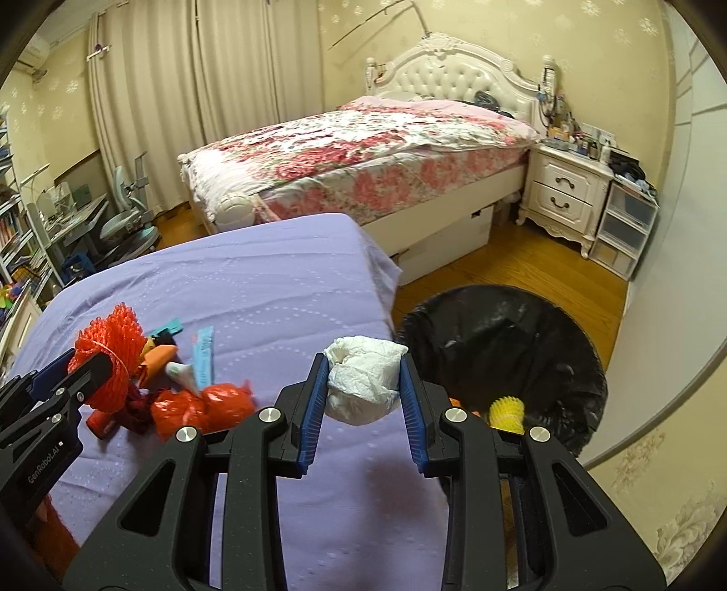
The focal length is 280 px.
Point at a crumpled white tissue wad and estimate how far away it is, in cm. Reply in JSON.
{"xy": [364, 382], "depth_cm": 10.3}
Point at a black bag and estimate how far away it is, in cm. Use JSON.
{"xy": [523, 337], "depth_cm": 35.2}
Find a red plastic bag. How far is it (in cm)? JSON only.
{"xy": [205, 409], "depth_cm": 15.1}
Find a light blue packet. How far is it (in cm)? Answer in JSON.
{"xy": [206, 353], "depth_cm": 22.2}
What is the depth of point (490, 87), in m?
1.47
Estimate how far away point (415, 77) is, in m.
1.88
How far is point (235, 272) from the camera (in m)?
0.32
